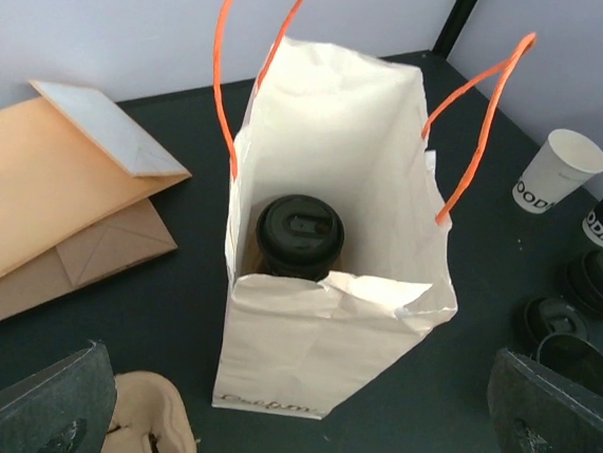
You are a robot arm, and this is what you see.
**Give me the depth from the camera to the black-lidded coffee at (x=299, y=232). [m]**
0.406 meters

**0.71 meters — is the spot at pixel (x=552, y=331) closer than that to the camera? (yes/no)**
Yes

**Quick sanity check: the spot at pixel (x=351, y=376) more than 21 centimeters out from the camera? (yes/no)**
Yes

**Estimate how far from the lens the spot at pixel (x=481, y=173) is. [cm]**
69.1 centimeters

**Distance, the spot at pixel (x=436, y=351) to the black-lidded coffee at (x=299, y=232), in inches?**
9.0 inches

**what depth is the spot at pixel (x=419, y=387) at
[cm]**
45.4 centimeters

